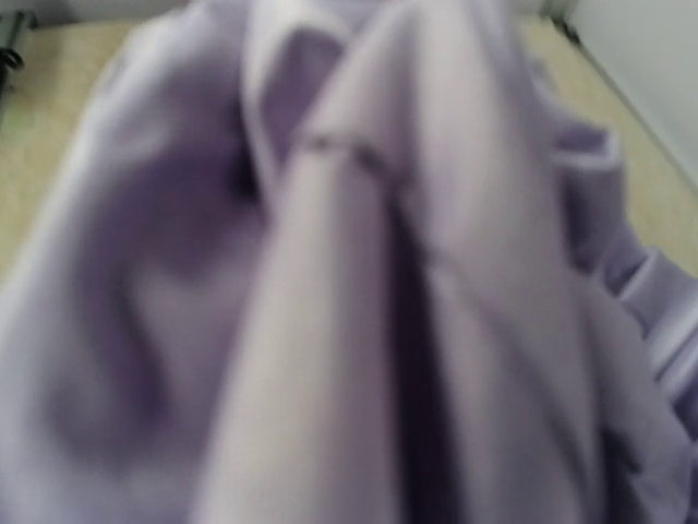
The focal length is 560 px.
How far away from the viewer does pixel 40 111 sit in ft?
1.616

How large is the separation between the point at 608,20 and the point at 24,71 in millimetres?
726

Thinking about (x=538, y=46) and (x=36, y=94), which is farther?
(x=538, y=46)

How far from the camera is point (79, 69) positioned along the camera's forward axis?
54.0 cm

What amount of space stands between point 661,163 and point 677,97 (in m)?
0.086

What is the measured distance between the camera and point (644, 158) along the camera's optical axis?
1.938 ft

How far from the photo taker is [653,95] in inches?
24.68

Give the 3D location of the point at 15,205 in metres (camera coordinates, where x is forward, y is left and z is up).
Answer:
(0.422, 0.273, 0.047)

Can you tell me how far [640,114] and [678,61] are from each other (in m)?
0.089

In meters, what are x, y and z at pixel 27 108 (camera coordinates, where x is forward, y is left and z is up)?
(0.494, 0.311, 0.151)

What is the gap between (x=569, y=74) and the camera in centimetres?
67.9

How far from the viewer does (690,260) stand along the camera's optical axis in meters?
0.499

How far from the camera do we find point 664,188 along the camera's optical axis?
1.846 ft

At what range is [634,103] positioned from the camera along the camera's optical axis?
2.172 feet

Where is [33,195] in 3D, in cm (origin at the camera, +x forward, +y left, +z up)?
(43.0, 26.1, 5.6)

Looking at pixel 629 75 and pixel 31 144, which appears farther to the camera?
pixel 629 75

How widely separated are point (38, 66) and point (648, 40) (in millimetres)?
719

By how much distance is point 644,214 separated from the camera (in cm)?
52.9

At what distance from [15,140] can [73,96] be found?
78mm

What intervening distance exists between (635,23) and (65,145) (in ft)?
2.224
